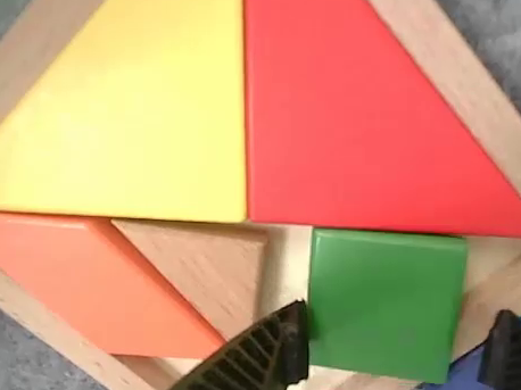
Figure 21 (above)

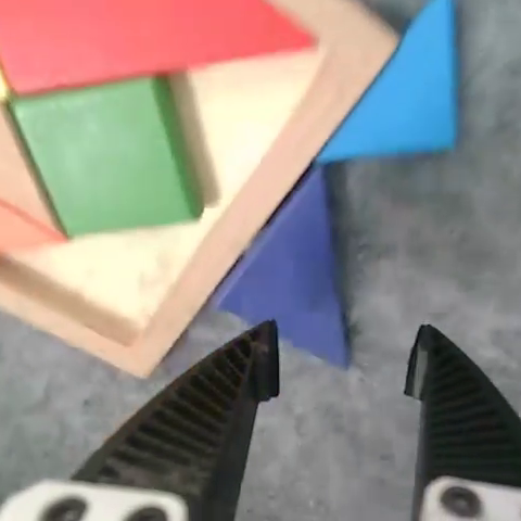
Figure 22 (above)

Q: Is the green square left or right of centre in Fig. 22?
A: left
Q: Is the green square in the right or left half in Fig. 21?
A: right
